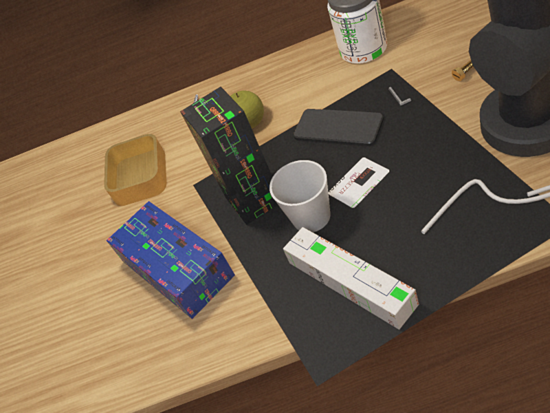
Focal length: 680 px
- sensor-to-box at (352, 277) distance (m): 0.897
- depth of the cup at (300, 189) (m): 1.026
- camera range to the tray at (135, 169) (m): 1.204
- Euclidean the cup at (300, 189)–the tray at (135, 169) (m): 0.338
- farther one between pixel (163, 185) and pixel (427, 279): pixel (163, 185)
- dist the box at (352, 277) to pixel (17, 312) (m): 0.544
